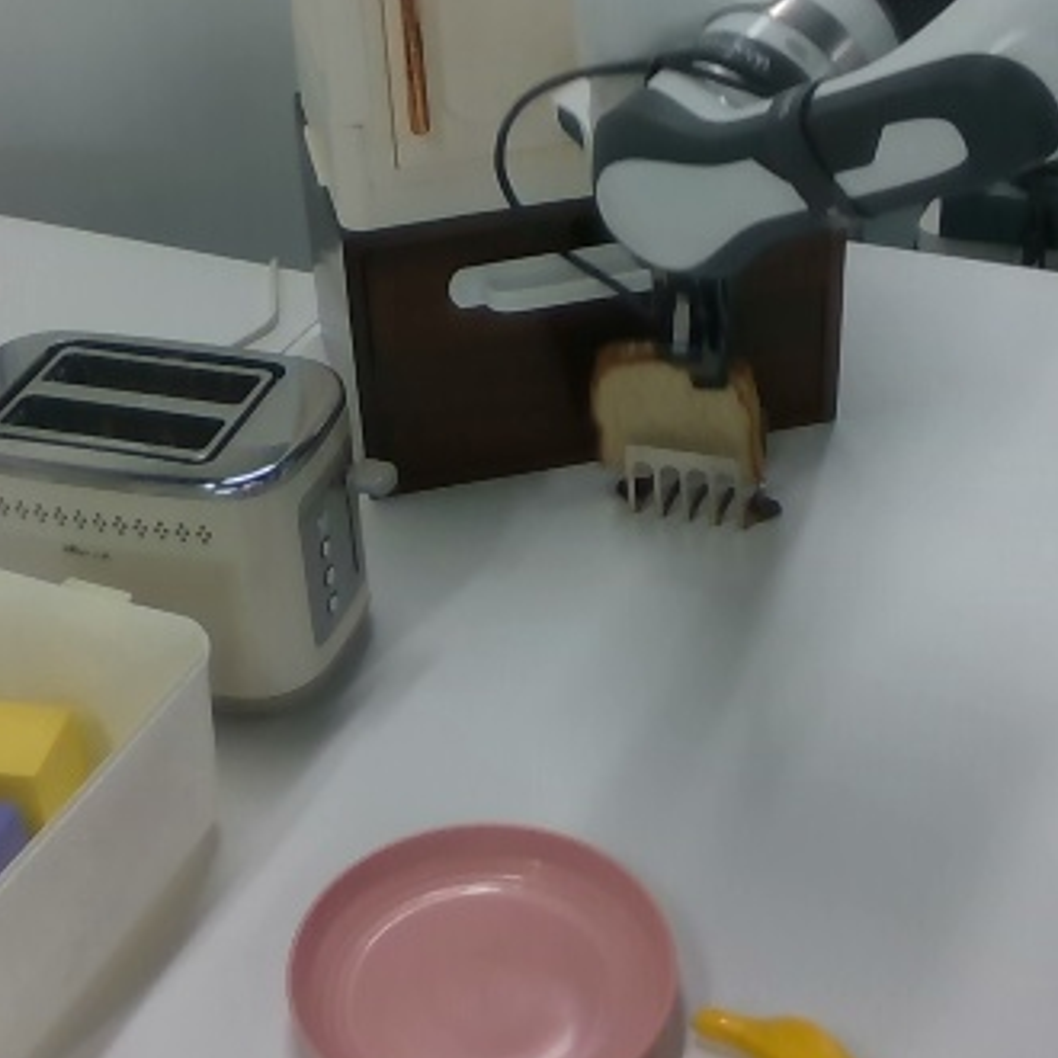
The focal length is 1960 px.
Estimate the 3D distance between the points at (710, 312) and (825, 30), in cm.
24.2
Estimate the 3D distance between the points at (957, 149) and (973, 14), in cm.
5.5
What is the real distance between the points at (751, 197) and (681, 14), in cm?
14.0
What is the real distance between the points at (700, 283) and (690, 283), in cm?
0.6
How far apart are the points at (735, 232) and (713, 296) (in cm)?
24.5
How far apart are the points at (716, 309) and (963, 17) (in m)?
0.384
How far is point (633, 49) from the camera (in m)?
1.012
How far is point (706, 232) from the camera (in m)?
0.931
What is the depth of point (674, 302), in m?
1.155
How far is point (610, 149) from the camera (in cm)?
95.1
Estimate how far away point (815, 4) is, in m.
0.964
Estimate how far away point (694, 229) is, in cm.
93.3
